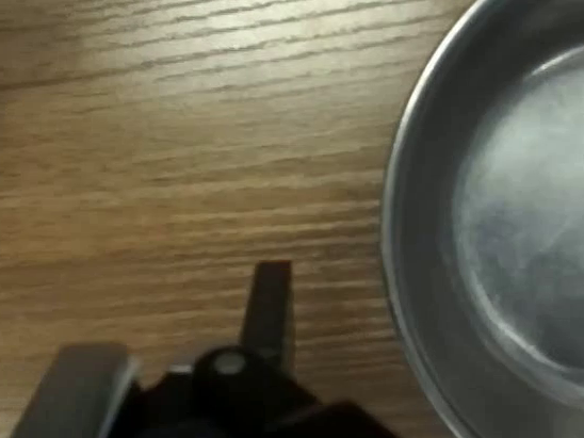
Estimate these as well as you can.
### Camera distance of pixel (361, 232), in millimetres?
Approx. 201 millimetres.

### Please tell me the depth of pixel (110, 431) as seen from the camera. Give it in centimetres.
Approx. 10.4 centimetres.

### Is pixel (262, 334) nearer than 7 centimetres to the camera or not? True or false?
False.

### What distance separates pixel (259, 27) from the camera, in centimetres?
Approx. 20.5 centimetres.

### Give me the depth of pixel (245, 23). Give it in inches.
Approx. 8.1 inches.

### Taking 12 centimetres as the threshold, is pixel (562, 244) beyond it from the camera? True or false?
True.

